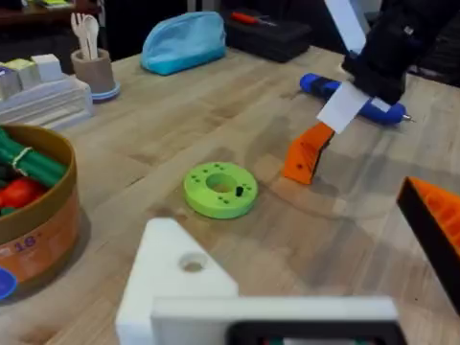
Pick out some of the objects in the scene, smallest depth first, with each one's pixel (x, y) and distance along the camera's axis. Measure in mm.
green round disc: [215, 190]; 432 mm
small box: [28, 72]; 475 mm
small box: [49, 66]; 496 mm
brown cup: [98, 73]; 559 mm
blue electric screwdriver: [310, 83]; 685 mm
light blue pouch: [187, 40]; 721 mm
black case: [283, 42]; 795 mm

